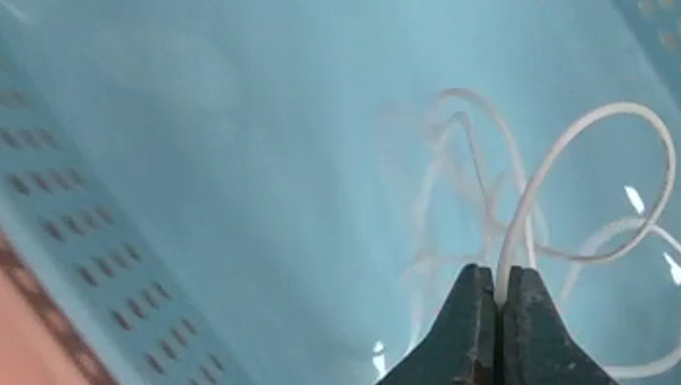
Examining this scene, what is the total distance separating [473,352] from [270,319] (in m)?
0.219

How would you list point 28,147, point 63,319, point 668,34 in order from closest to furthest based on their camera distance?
point 63,319 < point 28,147 < point 668,34

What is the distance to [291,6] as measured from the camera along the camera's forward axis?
12.20 inches

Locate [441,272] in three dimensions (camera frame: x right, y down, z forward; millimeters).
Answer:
(39, 30, 315)

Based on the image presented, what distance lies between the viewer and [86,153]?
0.310 meters

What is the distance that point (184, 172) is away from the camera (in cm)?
31.1

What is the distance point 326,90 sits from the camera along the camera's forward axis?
311 millimetres

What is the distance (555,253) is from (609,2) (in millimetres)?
99

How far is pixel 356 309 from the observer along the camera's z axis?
314mm

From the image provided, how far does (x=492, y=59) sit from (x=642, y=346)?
0.127 metres

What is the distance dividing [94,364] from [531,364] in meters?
0.167

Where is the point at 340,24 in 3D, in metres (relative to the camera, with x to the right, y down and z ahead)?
(0.001, -0.061, 0.311)

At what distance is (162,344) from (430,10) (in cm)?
14.8

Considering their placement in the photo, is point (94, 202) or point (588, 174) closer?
point (94, 202)

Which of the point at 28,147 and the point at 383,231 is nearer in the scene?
the point at 28,147

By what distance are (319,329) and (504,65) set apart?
11.9cm

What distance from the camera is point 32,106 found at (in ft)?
0.966

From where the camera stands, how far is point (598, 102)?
31.3cm

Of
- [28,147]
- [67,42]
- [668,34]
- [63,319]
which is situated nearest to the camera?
[63,319]

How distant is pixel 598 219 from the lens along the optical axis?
1.033ft

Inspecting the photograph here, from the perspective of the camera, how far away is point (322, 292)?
0.314m

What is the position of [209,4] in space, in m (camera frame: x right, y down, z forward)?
(-0.044, -0.066, 0.309)
